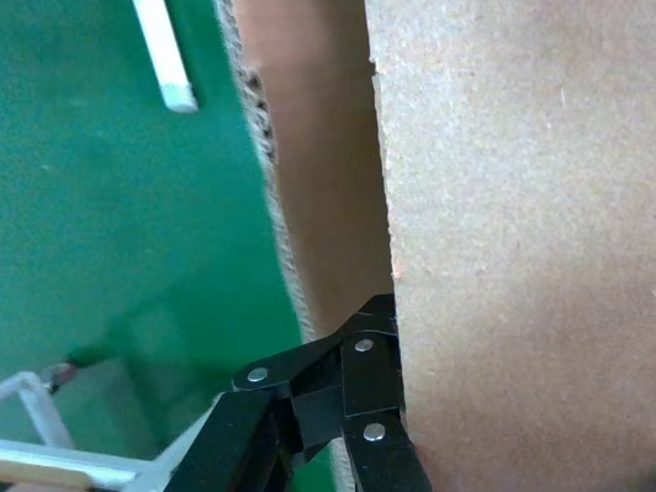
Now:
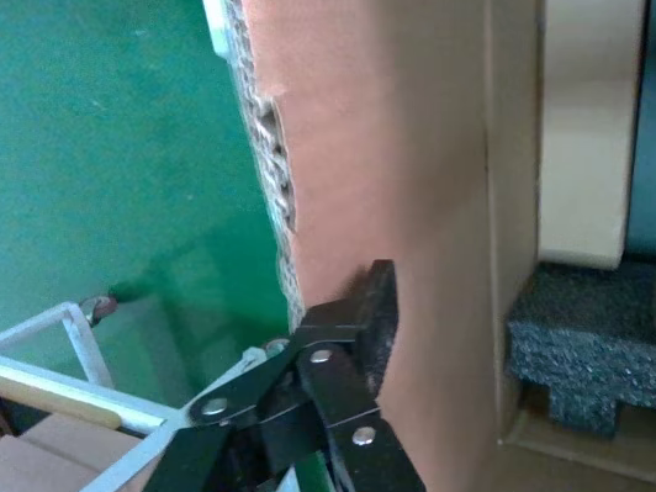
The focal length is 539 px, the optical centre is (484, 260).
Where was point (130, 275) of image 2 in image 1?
[88, 339]
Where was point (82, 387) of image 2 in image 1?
[45, 453]
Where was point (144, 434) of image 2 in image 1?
[117, 491]
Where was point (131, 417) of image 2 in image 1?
[101, 475]
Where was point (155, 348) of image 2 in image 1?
[120, 409]
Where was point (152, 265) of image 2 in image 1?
[111, 327]
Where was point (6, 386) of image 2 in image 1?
out of view
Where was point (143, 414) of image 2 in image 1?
[114, 471]
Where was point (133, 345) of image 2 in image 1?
[96, 410]
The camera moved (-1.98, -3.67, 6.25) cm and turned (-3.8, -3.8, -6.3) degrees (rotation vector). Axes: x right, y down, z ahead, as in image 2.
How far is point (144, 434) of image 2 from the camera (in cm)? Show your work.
In image 1: (117, 491)
Lens distortion: small
With the camera's turn undone = (117, 491) rotated by (3.8, 3.8, 6.3) degrees = (155, 405)
Shift in y = 405 - 434 = -29 px
Pixels from centre = 405 - 260 = 145 px
Depth = (focal length * move down - pixels from centre * move ahead) / shift = (539 * (-3.67) - 145 * 6.25) / (-29) = (-1978.13 - 906.25) / (-29) = -2884.38 / (-29) = 99.5 cm
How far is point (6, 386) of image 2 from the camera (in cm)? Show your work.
In image 1: out of view, so can't triangulate
Estimated depth ~ 106.9 cm
